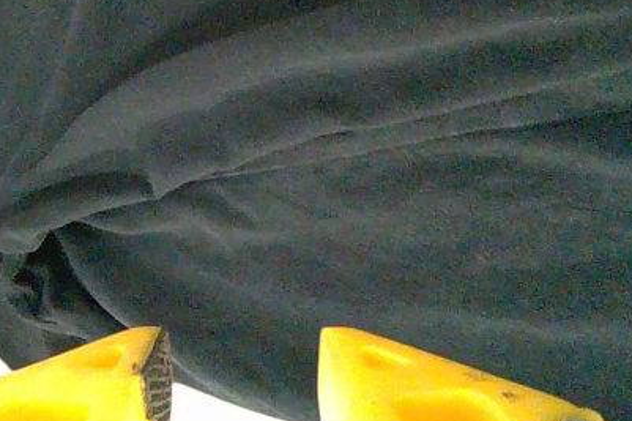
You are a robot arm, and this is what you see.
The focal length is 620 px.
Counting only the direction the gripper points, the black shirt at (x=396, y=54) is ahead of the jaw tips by 73 mm.
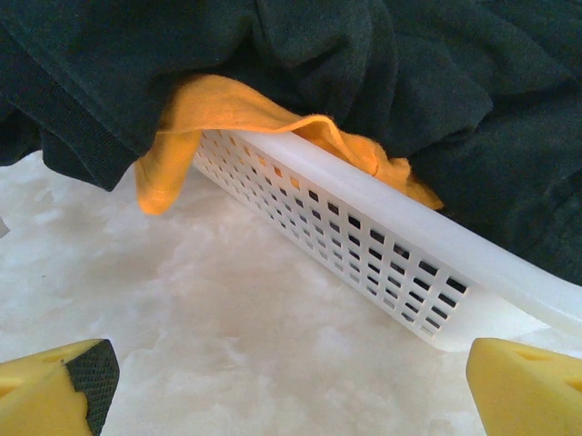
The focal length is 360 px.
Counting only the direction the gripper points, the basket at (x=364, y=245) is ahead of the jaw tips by 59 mm.
